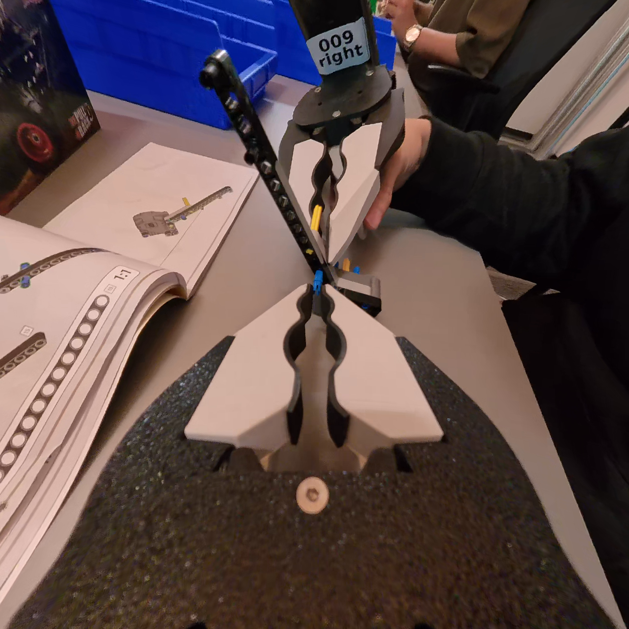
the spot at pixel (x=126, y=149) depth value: 28.8cm
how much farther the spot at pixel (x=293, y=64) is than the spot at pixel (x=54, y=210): 31.4cm
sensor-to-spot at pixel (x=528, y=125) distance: 298.2cm
